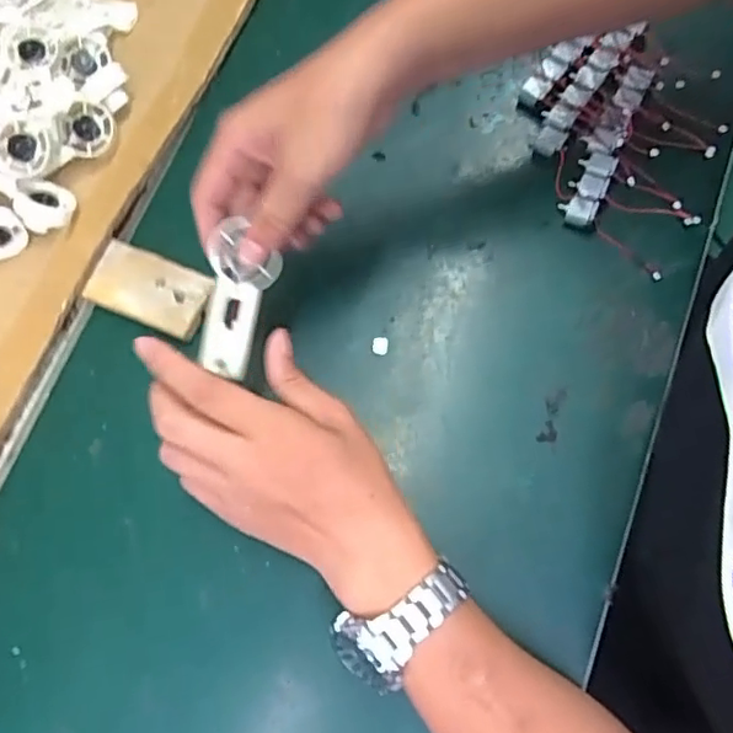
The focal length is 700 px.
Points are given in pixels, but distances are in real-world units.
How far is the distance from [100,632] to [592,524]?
32.7cm

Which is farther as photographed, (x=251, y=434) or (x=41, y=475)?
(x=41, y=475)

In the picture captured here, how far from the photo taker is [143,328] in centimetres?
49.9

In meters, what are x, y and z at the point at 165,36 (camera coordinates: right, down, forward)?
(-0.164, -0.269, 0.569)

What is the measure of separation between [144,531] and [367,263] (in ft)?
0.82

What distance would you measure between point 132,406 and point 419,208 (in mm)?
265

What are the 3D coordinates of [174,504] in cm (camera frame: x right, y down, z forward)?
(-13.3, 9.5, 48.1)

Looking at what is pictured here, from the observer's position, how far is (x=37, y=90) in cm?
48.7

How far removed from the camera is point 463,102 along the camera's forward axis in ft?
1.78

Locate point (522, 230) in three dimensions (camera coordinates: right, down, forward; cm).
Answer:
(11.4, -9.9, 51.0)

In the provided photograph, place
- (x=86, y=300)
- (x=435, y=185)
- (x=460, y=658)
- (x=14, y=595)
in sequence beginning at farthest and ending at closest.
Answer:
1. (x=435, y=185)
2. (x=86, y=300)
3. (x=14, y=595)
4. (x=460, y=658)

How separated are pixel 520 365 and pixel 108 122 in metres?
0.35

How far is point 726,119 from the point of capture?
1.689ft

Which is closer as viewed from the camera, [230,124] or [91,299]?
[230,124]

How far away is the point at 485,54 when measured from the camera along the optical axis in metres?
0.41

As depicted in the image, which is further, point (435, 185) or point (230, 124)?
point (435, 185)

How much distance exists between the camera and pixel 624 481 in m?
0.45

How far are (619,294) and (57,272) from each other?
1.319 feet

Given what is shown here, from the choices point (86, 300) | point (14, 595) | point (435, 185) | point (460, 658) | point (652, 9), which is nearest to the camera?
point (460, 658)

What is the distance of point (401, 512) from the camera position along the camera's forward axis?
0.39 metres

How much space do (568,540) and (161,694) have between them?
28.1 cm

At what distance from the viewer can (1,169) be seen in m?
0.47

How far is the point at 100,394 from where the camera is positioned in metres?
0.49
